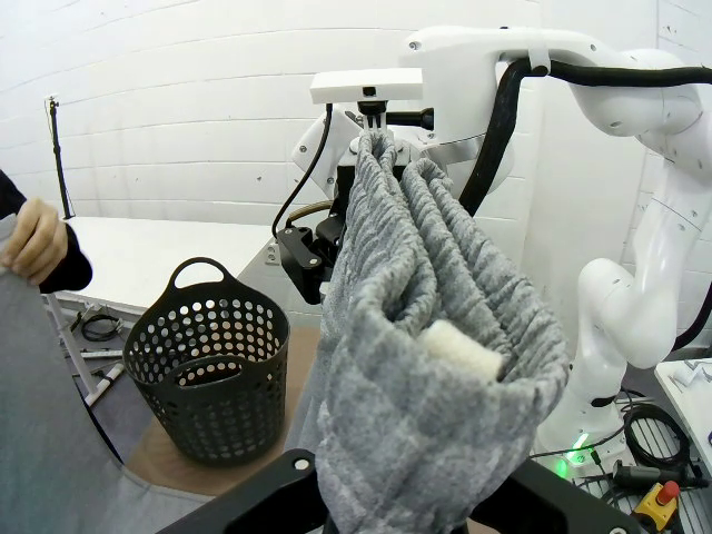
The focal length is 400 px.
Prompt: how far pixel 127,110 from pixel 526,80
Answer in m. Tell me briefly.
Response: About 1.85 metres.

Prompt: Say the depth of pixel 127,110. Answer in m. Tell me briefly.
Response: Roughly 1.66 metres from the viewpoint.

Prompt: Camera distance of pixel 184,401, in m? Tell me briefly.
Response: It's 0.43 metres away.

Prompt: What's the length of the vector from pixel 625,154 to pixel 246,94, in m? Tell me briefly.
Response: It comes to 1.73 metres.

